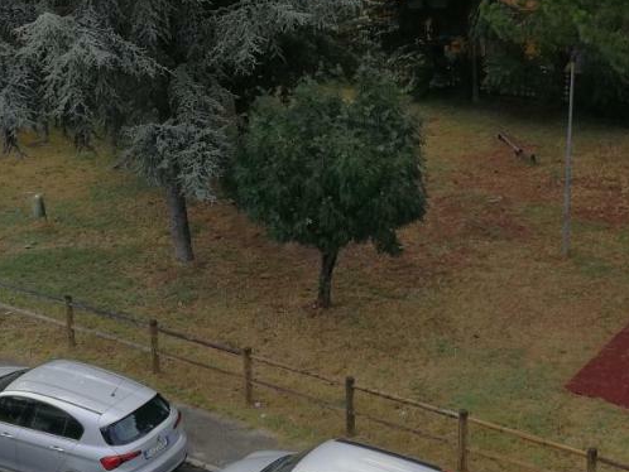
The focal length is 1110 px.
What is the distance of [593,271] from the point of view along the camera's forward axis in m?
20.6

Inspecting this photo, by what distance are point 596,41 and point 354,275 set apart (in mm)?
6463

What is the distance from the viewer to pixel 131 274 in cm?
2144

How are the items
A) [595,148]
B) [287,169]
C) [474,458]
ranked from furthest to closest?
[595,148] > [287,169] > [474,458]

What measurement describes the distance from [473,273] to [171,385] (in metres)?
6.28

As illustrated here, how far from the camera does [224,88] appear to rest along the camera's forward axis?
20.2 m

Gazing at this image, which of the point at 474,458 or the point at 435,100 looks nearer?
the point at 474,458

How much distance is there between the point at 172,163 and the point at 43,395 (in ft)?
19.1

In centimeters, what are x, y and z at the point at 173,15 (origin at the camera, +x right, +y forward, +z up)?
(-252, 1974, 394)

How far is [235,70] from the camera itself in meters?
20.3

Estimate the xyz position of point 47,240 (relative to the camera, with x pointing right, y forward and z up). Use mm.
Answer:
(-5427, 23217, -52)

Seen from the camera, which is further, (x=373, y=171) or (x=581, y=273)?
(x=581, y=273)

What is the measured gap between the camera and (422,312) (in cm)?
1930

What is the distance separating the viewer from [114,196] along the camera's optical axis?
2540 cm

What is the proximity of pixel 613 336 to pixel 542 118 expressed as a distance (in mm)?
13335

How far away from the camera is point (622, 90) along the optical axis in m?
29.0

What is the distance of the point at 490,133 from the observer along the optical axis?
29.5 meters

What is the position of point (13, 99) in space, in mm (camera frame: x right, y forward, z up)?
(-5020, 18770, 2307)

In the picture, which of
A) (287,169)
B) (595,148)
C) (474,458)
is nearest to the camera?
(474,458)

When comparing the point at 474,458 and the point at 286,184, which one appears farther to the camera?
the point at 286,184

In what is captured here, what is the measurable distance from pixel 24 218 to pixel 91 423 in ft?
36.9

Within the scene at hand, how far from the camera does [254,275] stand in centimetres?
2119

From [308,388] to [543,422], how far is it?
141 inches
